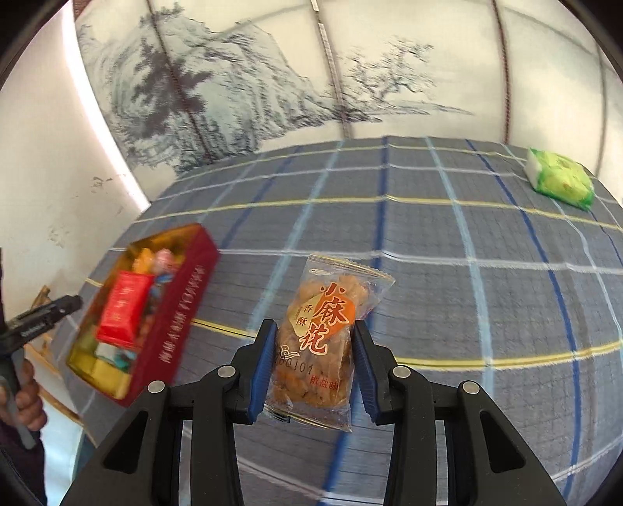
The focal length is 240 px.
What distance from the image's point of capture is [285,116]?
0.633 metres

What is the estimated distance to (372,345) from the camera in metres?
0.095

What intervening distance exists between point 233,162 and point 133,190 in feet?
2.496

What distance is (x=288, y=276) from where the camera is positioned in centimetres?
25.5

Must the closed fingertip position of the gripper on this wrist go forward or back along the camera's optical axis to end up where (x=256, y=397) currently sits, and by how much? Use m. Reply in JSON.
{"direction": "back", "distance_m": 0.058}

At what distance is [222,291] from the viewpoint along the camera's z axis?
0.864ft

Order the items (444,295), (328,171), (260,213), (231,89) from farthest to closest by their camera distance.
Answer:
(231,89) > (328,171) > (260,213) > (444,295)

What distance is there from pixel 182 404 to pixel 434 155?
0.503 metres

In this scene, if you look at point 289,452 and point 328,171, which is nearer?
point 289,452

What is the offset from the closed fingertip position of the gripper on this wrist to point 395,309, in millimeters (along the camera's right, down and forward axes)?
(70, 3, 68)

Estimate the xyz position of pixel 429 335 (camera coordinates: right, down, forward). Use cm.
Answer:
(9.5, 5.8, 17.2)

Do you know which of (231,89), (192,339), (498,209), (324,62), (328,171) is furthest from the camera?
(231,89)

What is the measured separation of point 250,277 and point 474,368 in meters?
0.242

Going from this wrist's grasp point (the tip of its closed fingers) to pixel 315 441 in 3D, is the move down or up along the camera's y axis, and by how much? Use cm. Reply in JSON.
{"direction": "down", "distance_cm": 8.9}

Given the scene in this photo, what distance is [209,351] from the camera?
209 mm

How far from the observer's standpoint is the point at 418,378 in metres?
0.071

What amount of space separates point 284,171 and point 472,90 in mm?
566

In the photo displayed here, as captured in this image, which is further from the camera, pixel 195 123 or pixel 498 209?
pixel 195 123

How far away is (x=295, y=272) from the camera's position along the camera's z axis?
25.7 cm

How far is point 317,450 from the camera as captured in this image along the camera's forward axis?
13.1 centimetres

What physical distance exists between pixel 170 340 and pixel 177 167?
2.889 feet

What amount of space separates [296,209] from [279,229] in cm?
4.6

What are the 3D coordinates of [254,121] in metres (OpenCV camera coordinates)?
(-0.186, -0.456, 0.655)

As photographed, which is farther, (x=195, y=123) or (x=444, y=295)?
(x=195, y=123)

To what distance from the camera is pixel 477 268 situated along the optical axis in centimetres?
20.1

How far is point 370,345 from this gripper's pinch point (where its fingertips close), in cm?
4.2

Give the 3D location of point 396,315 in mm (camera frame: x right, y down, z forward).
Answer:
(71, 44, 193)
